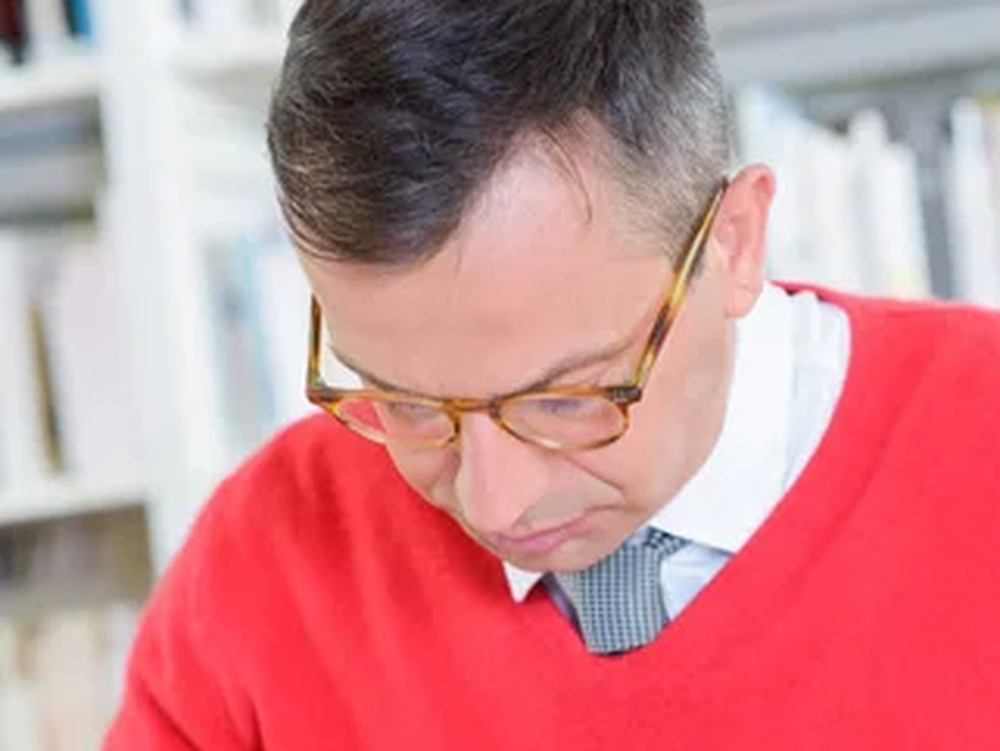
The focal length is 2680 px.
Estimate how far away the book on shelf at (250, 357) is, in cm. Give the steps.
Endpoints: (241, 232), (263, 441)
Physical size ≈ 19.9 cm
Apparent size = √((263 − 241)² + (441 − 232)²) = 210 px
Distance from the camera = focal length × physical size ÷ apparent size = 2680 × 19.9 ÷ 210 = 254.0 cm
